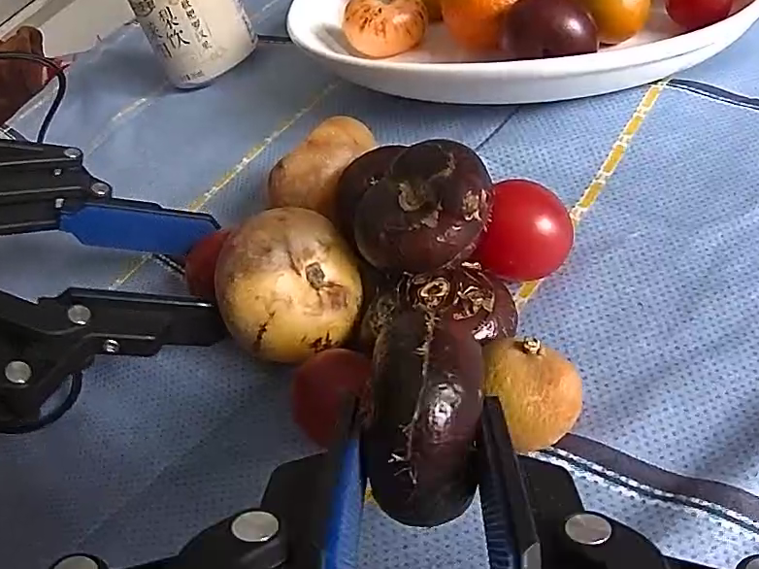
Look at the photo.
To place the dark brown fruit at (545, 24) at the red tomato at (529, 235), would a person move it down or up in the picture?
down

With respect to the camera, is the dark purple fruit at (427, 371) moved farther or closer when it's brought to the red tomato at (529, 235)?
farther

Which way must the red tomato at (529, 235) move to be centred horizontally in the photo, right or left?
left

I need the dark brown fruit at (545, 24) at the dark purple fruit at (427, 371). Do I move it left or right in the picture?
left

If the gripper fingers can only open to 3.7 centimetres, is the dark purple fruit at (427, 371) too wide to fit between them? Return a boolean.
false

